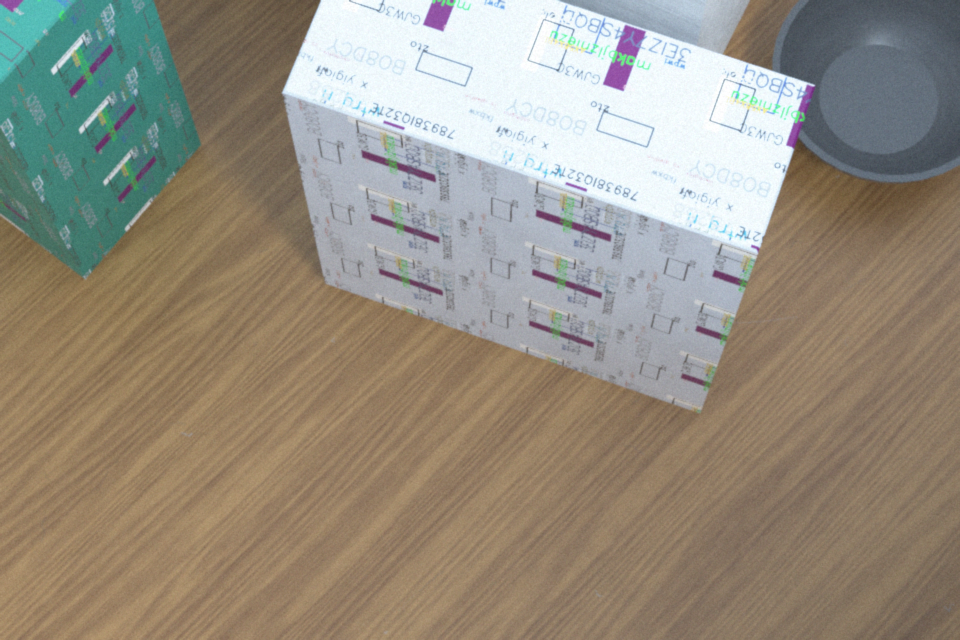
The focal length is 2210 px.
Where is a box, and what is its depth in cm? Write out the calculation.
Location: (542, 178)
Edge pixels: (285, 86), (758, 249)
Span in the image = sqrt((758 - 285)^2 + (249 - 86)^2) = 500 px
True span ≈ 15.9 cm
Distance = focal length * true span / span in the image = 2210 * 15.9 / 500 = 70.3 cm
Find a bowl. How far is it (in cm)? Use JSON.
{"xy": [877, 84], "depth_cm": 91.8}
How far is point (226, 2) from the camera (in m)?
0.934
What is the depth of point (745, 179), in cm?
69.9
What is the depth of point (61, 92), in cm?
76.5
